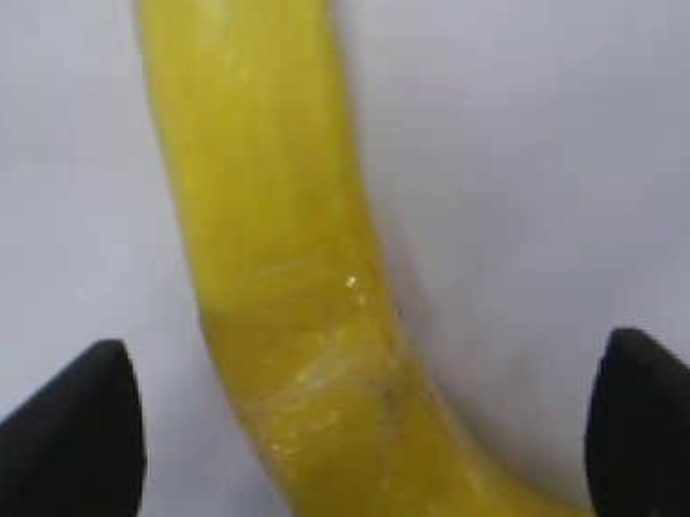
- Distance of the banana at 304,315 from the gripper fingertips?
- 2.0 cm
